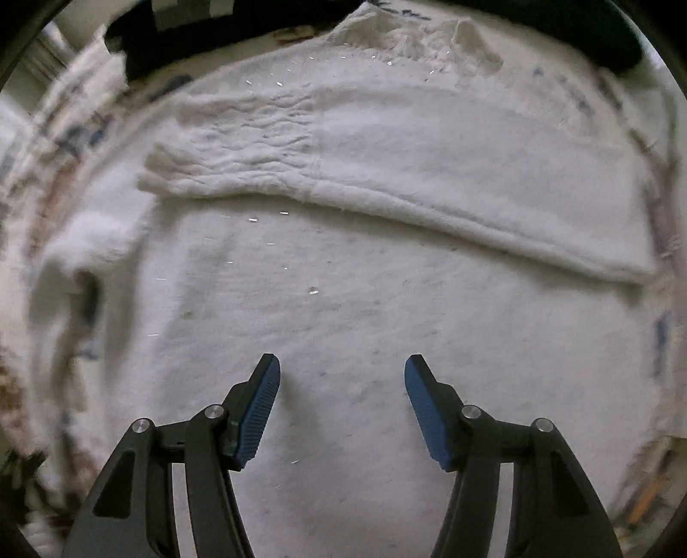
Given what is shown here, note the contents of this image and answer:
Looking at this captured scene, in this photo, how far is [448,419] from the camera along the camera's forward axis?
0.072m

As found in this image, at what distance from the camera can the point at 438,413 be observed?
7.5 centimetres

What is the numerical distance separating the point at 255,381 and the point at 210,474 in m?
0.045

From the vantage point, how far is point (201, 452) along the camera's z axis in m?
0.057

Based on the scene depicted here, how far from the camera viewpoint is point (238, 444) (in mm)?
64

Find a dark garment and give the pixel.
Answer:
(180, 38)

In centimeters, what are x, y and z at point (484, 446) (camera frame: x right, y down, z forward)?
(4.1, 4.4, 5.6)

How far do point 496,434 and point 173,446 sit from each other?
0.100 meters

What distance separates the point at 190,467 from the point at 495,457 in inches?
3.27

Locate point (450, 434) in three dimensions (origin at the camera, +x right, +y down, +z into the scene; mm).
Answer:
(34, 44, 66)

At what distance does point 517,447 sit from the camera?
2.26 inches

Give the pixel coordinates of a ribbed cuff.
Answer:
(241, 150)

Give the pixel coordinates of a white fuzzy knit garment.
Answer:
[343, 279]

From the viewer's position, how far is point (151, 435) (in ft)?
0.195

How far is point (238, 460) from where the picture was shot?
0.199ft

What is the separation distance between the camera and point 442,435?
68mm
